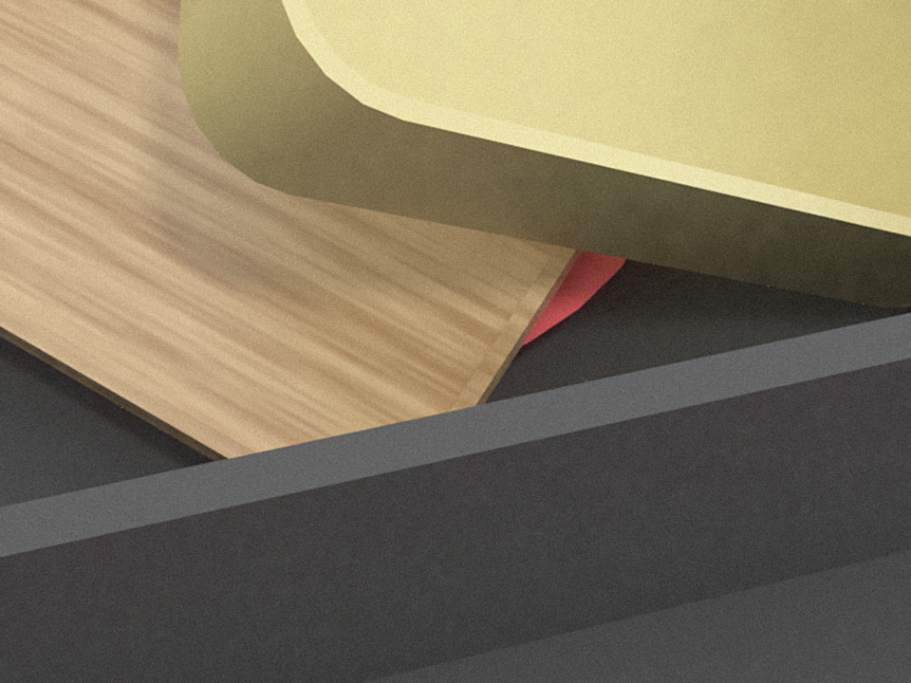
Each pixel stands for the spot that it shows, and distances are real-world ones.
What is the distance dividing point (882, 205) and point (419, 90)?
0.629 ft

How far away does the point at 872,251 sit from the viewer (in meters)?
0.431

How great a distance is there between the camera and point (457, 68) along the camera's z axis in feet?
1.374

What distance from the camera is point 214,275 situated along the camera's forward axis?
47.0 centimetres

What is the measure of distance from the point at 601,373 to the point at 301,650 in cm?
15.8

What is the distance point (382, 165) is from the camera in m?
0.361

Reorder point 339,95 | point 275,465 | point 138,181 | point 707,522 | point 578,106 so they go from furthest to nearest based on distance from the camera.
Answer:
point 138,181 > point 578,106 > point 707,522 > point 339,95 > point 275,465

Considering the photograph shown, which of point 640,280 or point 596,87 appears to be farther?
point 640,280

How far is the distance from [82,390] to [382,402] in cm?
11.0

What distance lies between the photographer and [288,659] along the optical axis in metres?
0.397

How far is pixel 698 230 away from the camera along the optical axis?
0.413 meters

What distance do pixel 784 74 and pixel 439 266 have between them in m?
0.141

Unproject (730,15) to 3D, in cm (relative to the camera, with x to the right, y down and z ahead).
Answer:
(9.5, -11.3, 48.3)

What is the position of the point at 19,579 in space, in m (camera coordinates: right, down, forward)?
(-0.092, 0.050, 0.292)

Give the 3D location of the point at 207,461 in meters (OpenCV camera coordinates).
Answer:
(-0.084, 0.041, 0.470)

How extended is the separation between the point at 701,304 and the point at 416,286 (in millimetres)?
110

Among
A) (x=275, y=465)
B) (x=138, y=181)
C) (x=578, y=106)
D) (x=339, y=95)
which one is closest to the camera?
(x=275, y=465)

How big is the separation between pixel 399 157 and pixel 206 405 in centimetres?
13.2

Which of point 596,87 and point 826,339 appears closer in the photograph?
point 826,339

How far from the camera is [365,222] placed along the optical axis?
481 mm

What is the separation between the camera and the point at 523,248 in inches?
18.81

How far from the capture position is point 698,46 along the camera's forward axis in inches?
18.59
